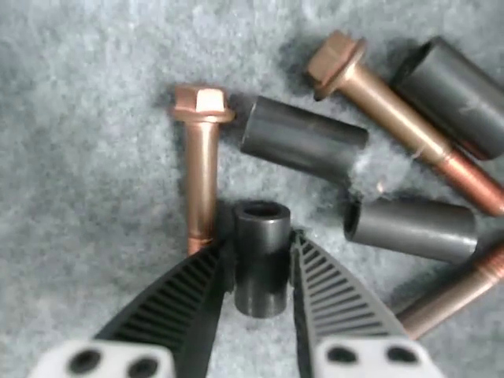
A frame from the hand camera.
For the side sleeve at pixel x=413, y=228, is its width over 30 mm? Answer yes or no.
no

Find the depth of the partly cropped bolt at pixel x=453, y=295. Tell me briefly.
The partly cropped bolt at pixel x=453, y=295 lies at roughly 114 mm from the camera.

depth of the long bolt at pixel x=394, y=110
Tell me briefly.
Looking through the camera, the long bolt at pixel x=394, y=110 is about 98 mm away.

